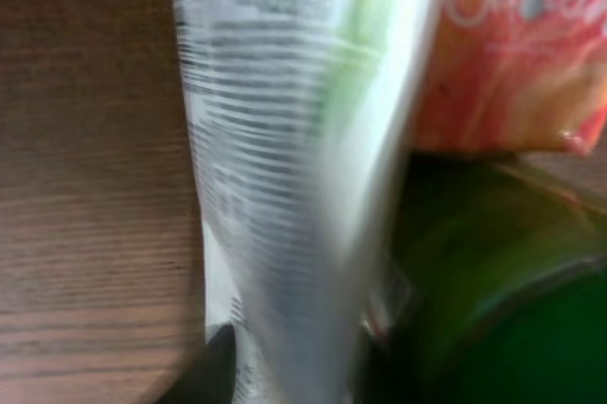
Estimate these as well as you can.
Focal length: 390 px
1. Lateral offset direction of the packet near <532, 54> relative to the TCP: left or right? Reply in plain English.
Right.
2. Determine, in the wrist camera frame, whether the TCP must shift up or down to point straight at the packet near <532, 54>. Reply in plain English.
Nudge it up.
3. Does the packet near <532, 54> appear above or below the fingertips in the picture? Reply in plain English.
The packet near <532, 54> appears above the fingertips in the picture.
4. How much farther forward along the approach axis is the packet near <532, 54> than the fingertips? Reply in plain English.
Approx. 3.0 centimetres.
